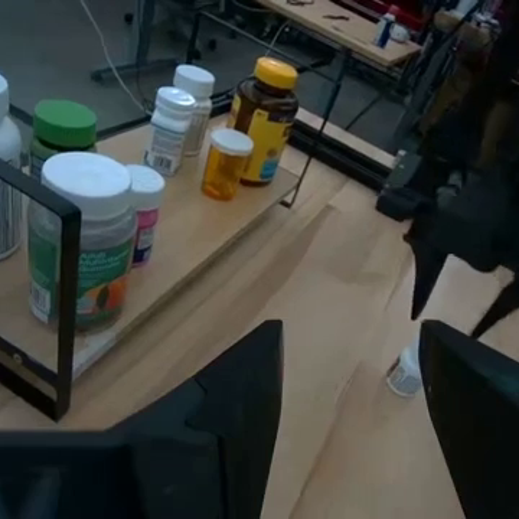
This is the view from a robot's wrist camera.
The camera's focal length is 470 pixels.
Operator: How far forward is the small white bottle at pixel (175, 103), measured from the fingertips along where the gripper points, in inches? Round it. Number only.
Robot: 16
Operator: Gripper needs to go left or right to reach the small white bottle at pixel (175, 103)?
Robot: left
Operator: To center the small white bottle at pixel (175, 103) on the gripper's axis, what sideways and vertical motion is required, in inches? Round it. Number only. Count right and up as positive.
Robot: -6, 2
